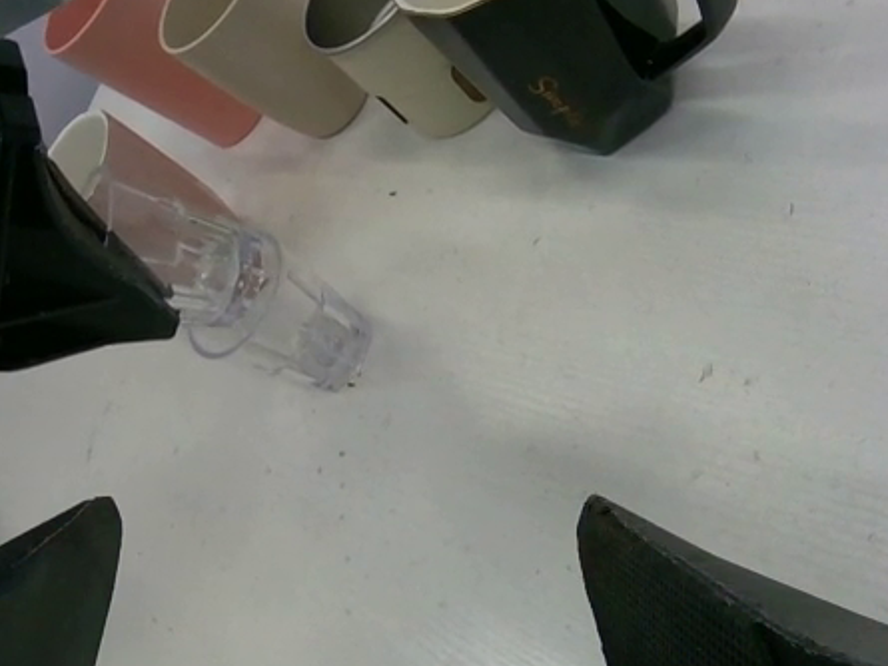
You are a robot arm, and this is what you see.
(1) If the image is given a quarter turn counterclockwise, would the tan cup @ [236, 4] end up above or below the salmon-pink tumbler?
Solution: above
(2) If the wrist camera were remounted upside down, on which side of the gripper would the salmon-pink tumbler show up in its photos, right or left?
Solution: right
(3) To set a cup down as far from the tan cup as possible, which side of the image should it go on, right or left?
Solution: right
